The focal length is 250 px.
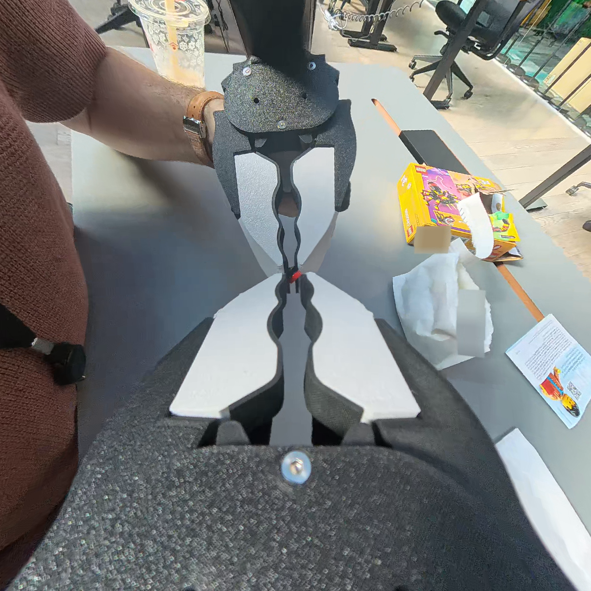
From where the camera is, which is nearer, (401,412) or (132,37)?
(401,412)

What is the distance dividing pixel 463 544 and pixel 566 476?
0.40 meters

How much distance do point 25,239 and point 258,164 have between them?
172mm

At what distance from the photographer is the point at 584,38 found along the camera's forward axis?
8.434ft

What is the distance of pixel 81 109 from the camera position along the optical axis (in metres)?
0.26

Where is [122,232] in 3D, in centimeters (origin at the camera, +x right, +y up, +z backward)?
(-21.5, 7.8, -30.8)

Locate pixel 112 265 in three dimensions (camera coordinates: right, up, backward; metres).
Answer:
(-0.213, 0.035, -0.288)

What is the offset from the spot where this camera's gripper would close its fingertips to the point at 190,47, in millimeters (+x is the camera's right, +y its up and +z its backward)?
(-145, 336, -203)

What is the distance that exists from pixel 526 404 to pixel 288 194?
1.247 ft

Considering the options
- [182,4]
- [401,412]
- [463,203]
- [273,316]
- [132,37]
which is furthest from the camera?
[132,37]

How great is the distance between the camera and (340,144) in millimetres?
156

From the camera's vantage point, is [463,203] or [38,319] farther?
[463,203]

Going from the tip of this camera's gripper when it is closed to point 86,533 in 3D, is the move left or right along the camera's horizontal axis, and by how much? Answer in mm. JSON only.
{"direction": "left", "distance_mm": 35}

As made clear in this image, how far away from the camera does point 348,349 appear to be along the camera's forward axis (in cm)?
8.1

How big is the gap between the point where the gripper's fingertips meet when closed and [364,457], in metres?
0.10

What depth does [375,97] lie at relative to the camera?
0.59m

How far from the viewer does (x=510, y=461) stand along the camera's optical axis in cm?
26.6

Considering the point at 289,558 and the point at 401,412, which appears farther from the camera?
the point at 401,412

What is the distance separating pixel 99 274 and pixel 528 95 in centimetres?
447.4

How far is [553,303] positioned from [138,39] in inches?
108.42

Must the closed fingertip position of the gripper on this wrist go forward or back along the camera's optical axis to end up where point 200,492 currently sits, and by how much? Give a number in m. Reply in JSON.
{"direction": "back", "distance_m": 0.098}

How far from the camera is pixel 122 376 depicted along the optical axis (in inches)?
9.49

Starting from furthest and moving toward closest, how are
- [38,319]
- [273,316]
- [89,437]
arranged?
[89,437] → [38,319] → [273,316]

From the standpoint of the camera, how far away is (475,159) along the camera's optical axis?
550 millimetres

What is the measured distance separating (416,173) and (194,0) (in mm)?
404

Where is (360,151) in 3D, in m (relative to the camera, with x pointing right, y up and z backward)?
(0.127, 0.279, -0.481)

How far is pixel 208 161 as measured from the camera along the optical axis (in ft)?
0.84
